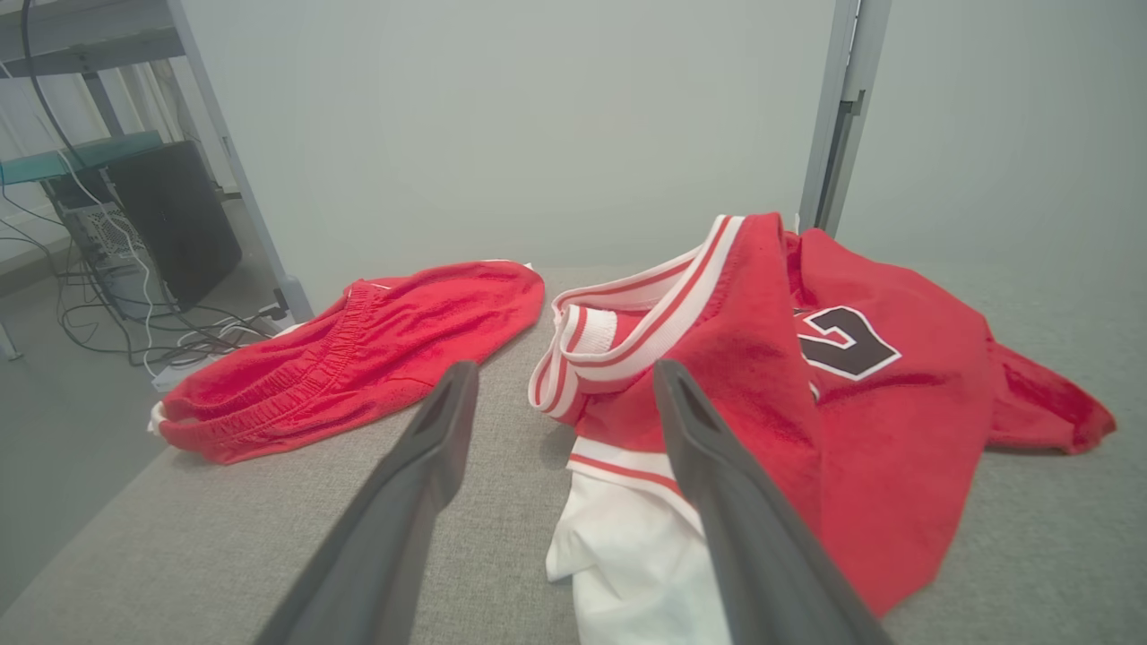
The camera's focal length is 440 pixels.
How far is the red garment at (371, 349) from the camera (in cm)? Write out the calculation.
Actual size ≈ 26.0 cm
Opposite edges: (193, 451), (520, 265)
Size in pixels = √((520 − 193)² + (451 − 265)²) = 376 px
Depth = focal length × actual size / size in pixels = 440 × 26.0 / 376 = 30.4 cm
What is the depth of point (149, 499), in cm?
25.0
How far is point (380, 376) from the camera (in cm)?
30.3
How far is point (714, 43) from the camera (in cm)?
60.8
